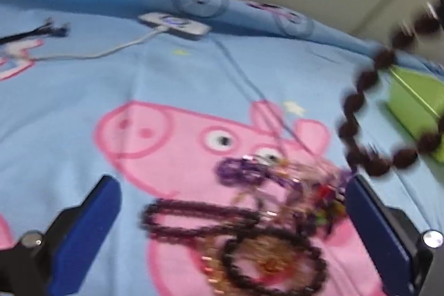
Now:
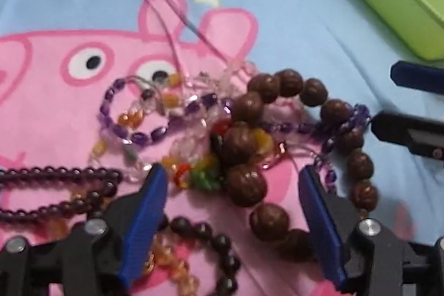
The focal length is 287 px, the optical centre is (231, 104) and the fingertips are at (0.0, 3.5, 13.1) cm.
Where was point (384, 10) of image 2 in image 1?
[411, 126]
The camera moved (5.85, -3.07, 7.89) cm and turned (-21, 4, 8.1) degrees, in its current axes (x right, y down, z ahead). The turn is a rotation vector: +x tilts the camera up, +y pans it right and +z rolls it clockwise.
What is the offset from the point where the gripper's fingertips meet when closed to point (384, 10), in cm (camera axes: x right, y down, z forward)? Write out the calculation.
Match in image 1: (411, 126)
Lens distortion: too large to triangulate
Depth ≈ 24.6 cm
Right of the camera ≈ 15.3 cm
Down from the camera ≈ -9.4 cm
Offset = (right, down, depth) - fingertips = (15.3, -9.4, 24.6) - (0.0, 3.5, 13.1) = (15.3, -12.9, 11.5) cm
Between the fingers? no
